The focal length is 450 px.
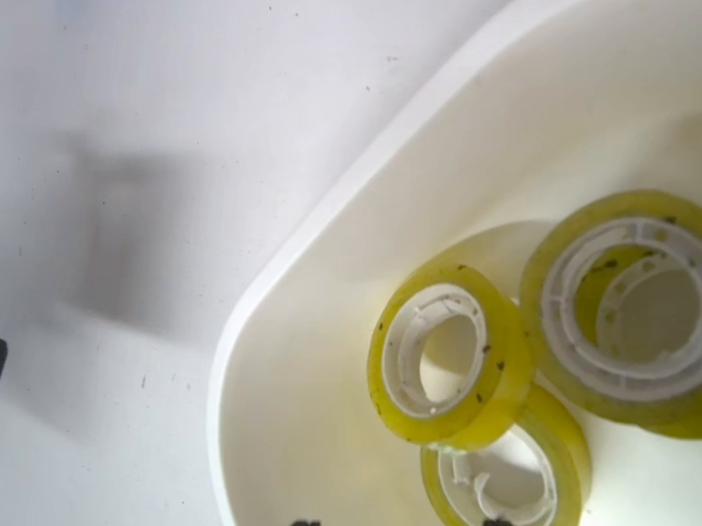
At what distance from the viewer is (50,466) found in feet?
1.166

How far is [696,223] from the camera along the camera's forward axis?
0.269ft

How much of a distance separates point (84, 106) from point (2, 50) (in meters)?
0.121

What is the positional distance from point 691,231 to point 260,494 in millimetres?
120

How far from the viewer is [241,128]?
209mm

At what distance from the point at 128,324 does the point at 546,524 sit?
24.6cm

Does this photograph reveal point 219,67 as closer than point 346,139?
No

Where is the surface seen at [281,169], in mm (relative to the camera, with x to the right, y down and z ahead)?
(-28, -36, 195)

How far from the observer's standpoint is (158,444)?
264 millimetres

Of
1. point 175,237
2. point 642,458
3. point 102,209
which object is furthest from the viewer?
point 102,209

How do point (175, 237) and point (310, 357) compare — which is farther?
point (175, 237)

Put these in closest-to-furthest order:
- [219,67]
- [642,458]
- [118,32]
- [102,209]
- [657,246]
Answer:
[657,246], [642,458], [219,67], [118,32], [102,209]

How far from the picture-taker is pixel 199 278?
0.233 m

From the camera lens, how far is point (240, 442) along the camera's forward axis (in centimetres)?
12.2

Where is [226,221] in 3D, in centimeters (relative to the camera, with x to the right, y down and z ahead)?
(-5.7, -1.7, 21.8)

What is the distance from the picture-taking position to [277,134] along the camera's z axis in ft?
0.643

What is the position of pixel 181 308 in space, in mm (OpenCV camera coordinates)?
(-88, 23, 243)

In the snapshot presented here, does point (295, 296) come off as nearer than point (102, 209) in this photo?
Yes

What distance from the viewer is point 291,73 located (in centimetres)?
18.9

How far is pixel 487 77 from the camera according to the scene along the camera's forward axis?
0.259 ft

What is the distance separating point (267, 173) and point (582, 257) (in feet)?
0.458

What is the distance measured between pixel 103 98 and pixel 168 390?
0.524ft

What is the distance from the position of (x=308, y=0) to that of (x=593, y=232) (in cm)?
14.3
